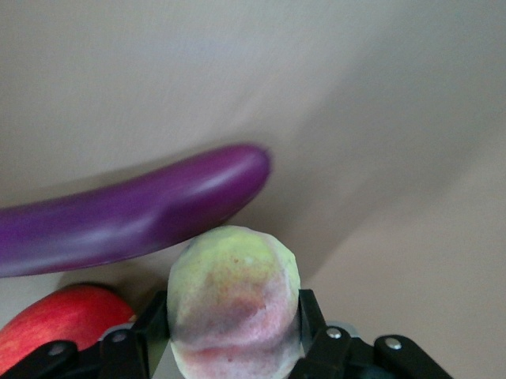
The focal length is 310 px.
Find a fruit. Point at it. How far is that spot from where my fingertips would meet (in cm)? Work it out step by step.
Where the fingertips would meet: at (234, 302), depth ≈ 16.4 cm
Fruit: at (234, 284), depth ≈ 12.9 cm
Forward = object depth − fingertip depth = 12.9 − 16.4 = -3.5 cm
Right of the fingertips ≈ 0.2 cm
Down from the fingertips ≈ -2.0 cm
Total distance = √(forward² + right² + down²) = √((-3.5)² + 0.2² + (-2.0)²) = 4.0 cm
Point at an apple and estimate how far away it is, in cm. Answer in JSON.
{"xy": [76, 313], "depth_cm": 15.3}
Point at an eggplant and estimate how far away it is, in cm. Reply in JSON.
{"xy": [139, 216], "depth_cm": 13.9}
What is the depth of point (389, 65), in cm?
16.7
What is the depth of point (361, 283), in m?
0.208
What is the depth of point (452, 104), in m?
0.175
